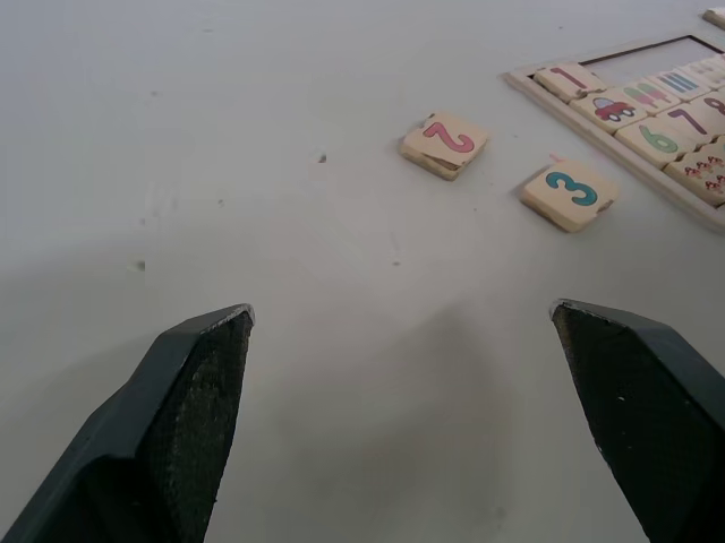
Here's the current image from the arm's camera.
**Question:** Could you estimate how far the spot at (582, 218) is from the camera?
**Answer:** 16.5 cm.

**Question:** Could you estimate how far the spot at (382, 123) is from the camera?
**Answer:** 18.7 cm.

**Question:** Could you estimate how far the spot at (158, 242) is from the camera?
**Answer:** 13.2 cm.

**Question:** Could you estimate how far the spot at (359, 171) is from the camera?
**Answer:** 16.6 cm.

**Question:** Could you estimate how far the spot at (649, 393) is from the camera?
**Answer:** 6.9 cm.

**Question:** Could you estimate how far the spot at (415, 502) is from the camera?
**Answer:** 10.0 cm.

